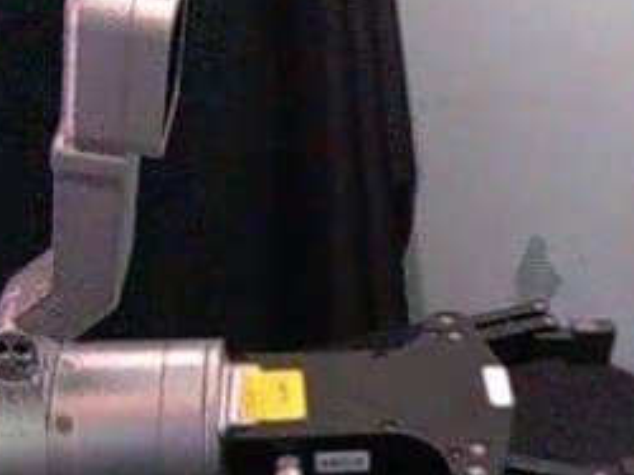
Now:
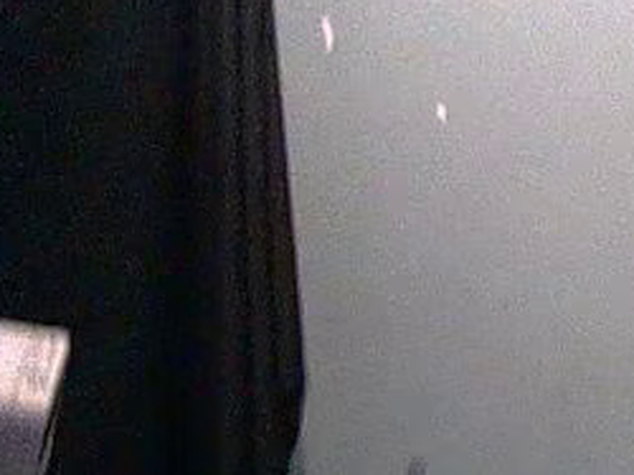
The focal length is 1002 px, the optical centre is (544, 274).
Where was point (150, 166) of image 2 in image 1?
out of view
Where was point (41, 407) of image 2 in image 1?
[164, 24]
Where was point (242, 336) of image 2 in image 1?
[350, 125]
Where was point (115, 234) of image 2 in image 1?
[217, 21]
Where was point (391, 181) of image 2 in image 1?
out of view
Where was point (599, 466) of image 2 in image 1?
out of view
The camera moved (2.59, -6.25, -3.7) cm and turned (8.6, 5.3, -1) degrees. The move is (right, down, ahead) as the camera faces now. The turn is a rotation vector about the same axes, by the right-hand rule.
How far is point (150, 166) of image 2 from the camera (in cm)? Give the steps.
In image 1: out of view, so can't triangulate
Depth ≈ 94.5 cm
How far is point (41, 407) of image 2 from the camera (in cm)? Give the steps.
In image 1: (164, 24)
Lens distortion: small
With the camera's turn undone = (164, 24) rotated by (-8.6, -5.3, 1) degrees = (69, 165)
Disparity in y = 165 − 407 = -242 px
Pixels from centre = 165 − 274 = -109 px
Depth = (focal length × move down − pixels from centre × move ahead) / disparity = (1002 × (-6.25) − (-109) × (-3.7)) / (-242) = (-6262.5 − 403.3) / (-242) = -6665.8 / (-242) = 27.5 cm
